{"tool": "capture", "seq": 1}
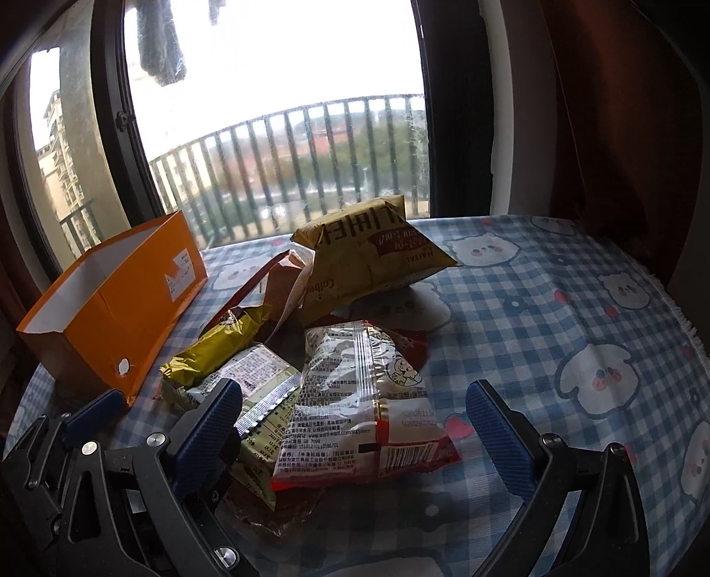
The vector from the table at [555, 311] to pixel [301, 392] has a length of 25 centimetres.
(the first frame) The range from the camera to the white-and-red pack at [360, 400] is 13 centimetres.
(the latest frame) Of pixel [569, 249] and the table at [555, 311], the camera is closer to the table at [555, 311].
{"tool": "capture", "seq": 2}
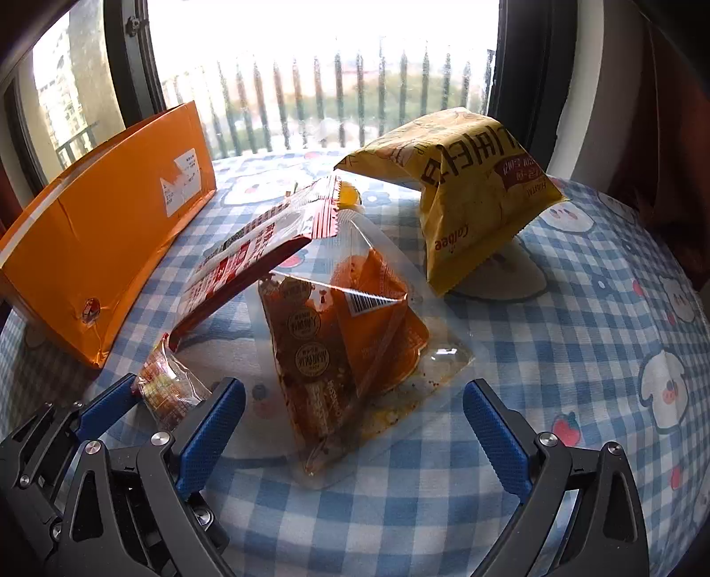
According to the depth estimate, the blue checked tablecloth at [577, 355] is 13 centimetres from the camera.
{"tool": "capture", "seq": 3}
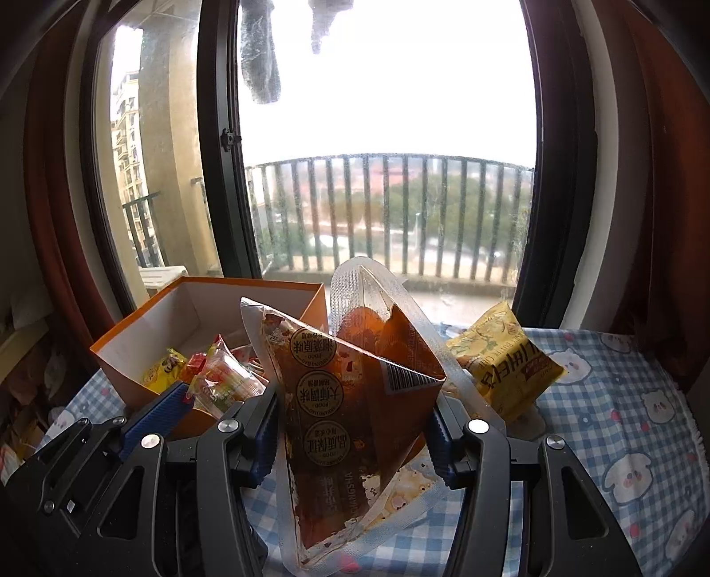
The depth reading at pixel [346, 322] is 11 centimetres.
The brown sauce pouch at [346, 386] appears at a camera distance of 9 centimetres.
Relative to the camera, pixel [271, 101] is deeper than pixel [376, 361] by 40 centimetres.
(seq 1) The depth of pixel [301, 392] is 14 centimetres.
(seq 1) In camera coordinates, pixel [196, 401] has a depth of 13 centimetres.
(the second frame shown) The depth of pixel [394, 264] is 18 centimetres.
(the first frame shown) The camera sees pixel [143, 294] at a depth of 23 centimetres.
